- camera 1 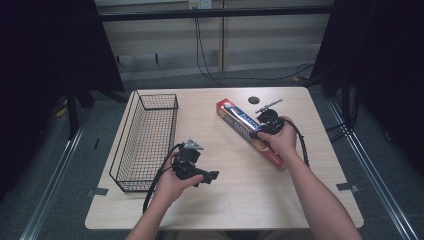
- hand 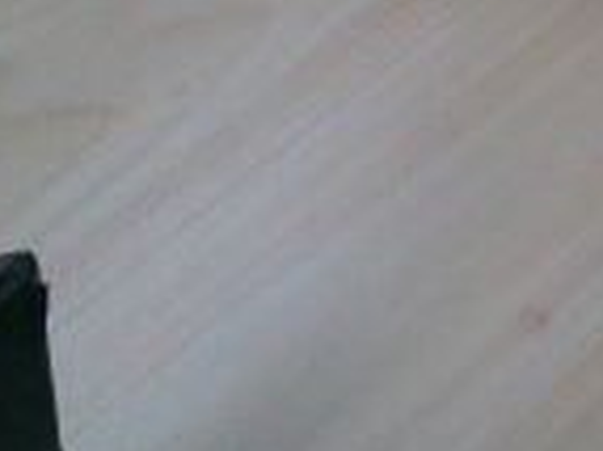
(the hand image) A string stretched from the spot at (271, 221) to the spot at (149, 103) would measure 3.5cm.
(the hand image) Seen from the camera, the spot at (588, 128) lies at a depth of 19.6cm.
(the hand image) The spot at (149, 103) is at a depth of 18.6cm.
